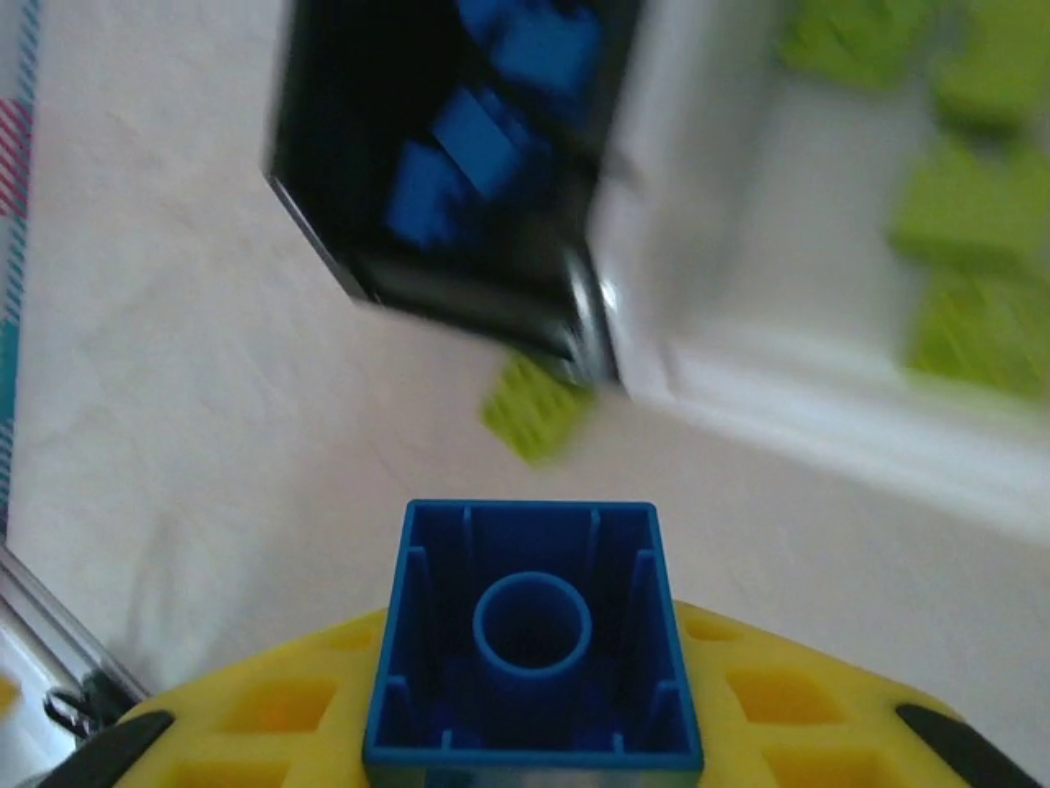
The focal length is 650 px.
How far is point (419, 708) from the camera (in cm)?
7.5
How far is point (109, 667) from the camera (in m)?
0.449
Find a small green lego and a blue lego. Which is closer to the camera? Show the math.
Small green lego: at (534, 411), depth ≈ 23.1 cm
Blue lego: at (575, 616), depth ≈ 7.6 cm
Compare the depths: 7.6 < 23.1
Answer: blue lego
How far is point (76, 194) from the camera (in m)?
0.424
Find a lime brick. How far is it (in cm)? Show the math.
Pixel: (981, 329)
Edges: (976, 383), (987, 278)
Size in the image = √((987 - 976)² + (383 - 278)²) = 106 px
Real size ≈ 2.6 cm
Depth = focal length × real size / size in the image = 650 × 2.6 / 106 = 15.9 cm
